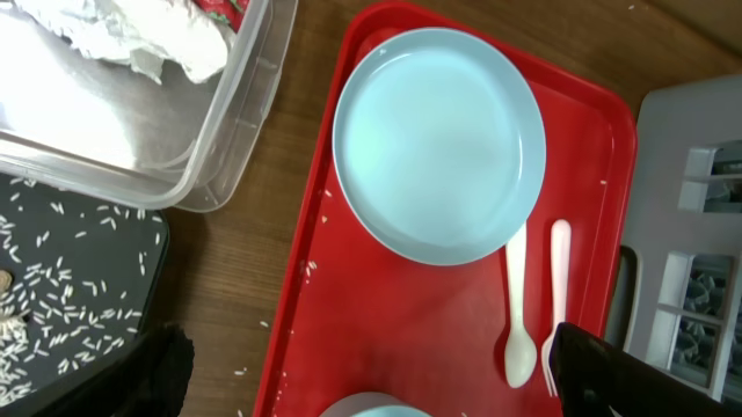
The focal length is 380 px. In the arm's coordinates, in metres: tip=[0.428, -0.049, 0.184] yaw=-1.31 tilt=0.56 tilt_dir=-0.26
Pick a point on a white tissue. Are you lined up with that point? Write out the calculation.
White tissue: at (128, 34)
Where the gripper would land: (295, 261)
Error right in the picture ≈ -0.099 m
Error up in the picture ≈ 0.135 m
Picture right, in the arm's axes = (cos(yaw), sin(yaw)) = (cos(-1.31), sin(-1.31)) = (0.258, -0.966)
Picture up, in the arm's axes = (-sin(yaw), cos(yaw)) = (0.966, 0.258)
Move = error right · picture right + error up · picture up = -0.099 · (0.258, -0.966) + 0.135 · (0.966, 0.258) = (0.105, 0.130) m
Target = tip + move = (0.428, -0.049) + (0.105, 0.130) = (0.533, 0.081) m
Distance to move = √(0.105² + 0.130²) = 0.167 m
Lined up (within 0.02 m)? 0.167 ≥ 0.02, so no
